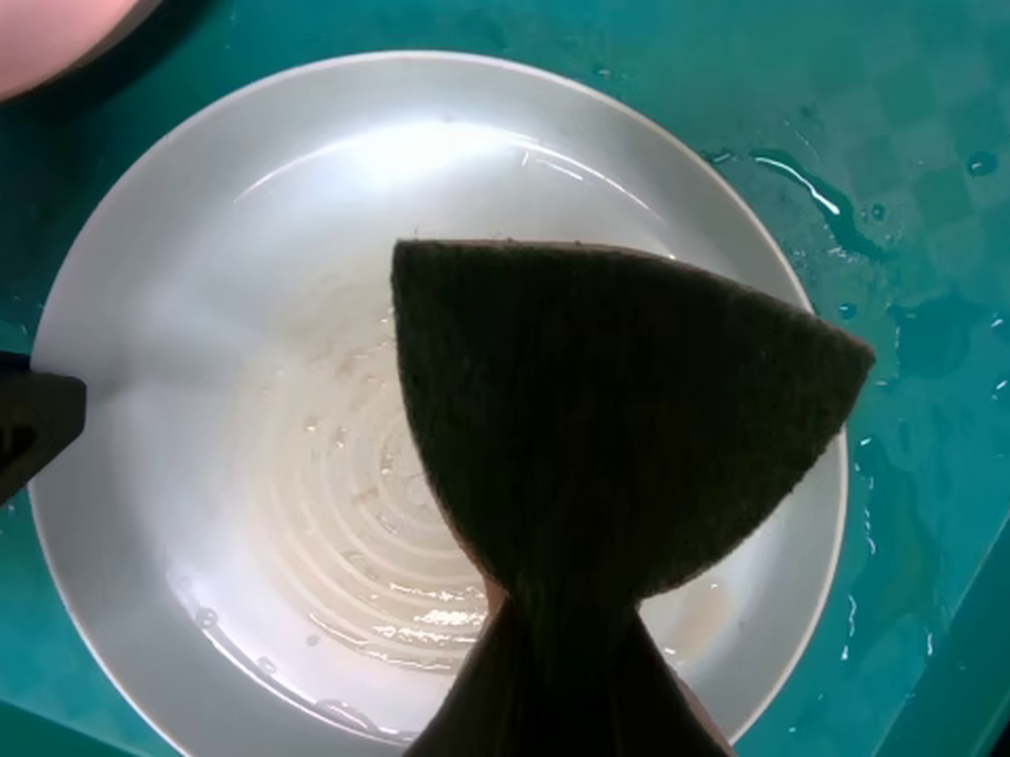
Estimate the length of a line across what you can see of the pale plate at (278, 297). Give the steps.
Real size ≈ 18.0 cm
Edges: (91, 649), (598, 95)
Size in the image = √((598 - 91)² + (649 - 95)²) = 751 px
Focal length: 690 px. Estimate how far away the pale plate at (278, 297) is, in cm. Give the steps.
Distance from the camera = focal length × real size / size in the image = 690 × 18.0 / 751 = 16.5 cm
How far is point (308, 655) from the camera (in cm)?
18.1
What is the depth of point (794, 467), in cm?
7.6
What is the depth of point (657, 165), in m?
0.15
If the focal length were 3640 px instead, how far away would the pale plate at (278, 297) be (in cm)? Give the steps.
Distance from the camera = focal length × real size / size in the image = 3640 × 18.0 / 751 = 87.2 cm
